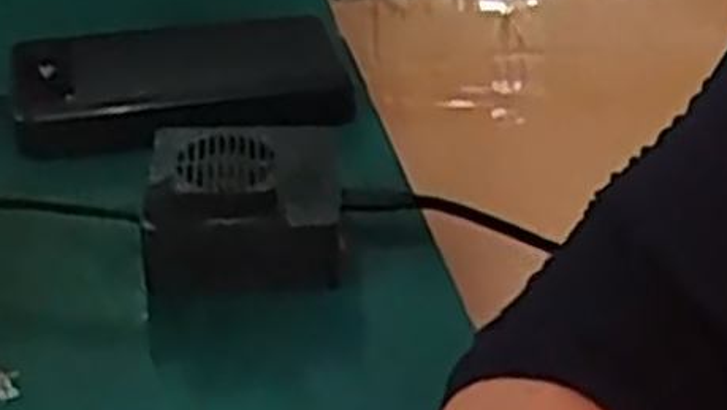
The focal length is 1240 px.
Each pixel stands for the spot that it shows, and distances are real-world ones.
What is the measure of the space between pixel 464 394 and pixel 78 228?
0.212 meters

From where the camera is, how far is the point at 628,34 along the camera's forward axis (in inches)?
39.56

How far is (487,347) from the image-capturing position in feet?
1.180

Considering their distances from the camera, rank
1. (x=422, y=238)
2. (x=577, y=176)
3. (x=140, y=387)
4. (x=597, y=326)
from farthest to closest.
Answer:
(x=577, y=176), (x=422, y=238), (x=140, y=387), (x=597, y=326)

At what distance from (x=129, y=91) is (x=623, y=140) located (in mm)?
577

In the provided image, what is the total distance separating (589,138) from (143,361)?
0.639 metres

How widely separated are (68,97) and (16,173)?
4.2 centimetres

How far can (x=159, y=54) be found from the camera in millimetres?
590

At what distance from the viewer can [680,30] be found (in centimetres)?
101.9

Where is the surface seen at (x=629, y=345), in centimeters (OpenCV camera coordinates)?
(7.9, 4.2, 36.6)

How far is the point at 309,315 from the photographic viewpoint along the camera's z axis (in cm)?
48.5

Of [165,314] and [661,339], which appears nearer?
[661,339]

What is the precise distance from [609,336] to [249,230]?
162 millimetres

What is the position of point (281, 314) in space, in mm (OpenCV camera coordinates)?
(-31, 42, 482)

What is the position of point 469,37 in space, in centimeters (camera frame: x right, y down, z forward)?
(8.4, -13.3, 98.0)

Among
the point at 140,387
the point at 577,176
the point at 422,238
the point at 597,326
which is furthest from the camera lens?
the point at 577,176

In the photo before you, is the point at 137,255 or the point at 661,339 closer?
the point at 661,339

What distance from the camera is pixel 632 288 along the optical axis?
1.216 feet

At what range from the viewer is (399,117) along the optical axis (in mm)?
988

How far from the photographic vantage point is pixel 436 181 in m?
1.018

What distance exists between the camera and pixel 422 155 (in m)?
1.009

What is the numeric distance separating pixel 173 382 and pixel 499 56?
59.6 centimetres

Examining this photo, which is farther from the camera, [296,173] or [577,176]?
[577,176]
